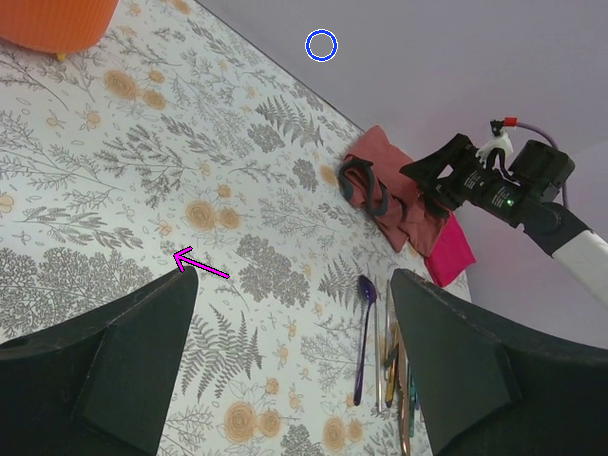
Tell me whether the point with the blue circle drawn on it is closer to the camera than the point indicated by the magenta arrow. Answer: nope
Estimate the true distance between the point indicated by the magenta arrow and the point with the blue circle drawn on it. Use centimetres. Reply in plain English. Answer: A string stretched from the point indicated by the magenta arrow to the point with the blue circle drawn on it would measure 49.2 centimetres.
